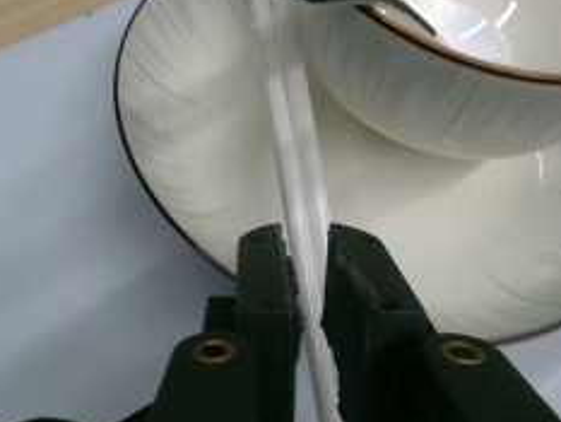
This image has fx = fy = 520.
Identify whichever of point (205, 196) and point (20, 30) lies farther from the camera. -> point (20, 30)
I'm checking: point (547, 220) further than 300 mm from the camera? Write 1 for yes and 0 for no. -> 0
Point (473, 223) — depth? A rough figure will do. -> approx. 183 mm
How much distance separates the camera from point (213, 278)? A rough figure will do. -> approx. 169 mm
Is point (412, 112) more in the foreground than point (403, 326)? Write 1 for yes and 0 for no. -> 0
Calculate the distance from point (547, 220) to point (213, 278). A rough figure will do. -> approx. 115 mm
